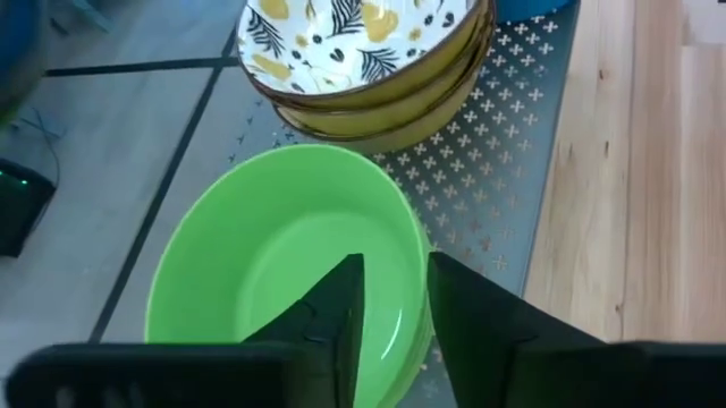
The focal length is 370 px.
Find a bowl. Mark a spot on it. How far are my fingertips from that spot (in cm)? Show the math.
Where the fingertips would meet: at (399, 271), depth ≈ 11.0 cm
Bowl: at (342, 54), depth ≈ 21.2 cm
Forward = object depth - fingertip depth = 21.2 - 11.0 = 10.2 cm
Right of the fingertips ≈ -2.4 cm
Down from the fingertips ≈ -10.7 cm
Straight-line distance = √(forward² + right² + down²) = √(10.2² + (-2.4)² + (-10.7)²) = 15.0 cm
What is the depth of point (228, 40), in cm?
202.7
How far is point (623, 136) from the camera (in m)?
0.307
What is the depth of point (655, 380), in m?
0.037
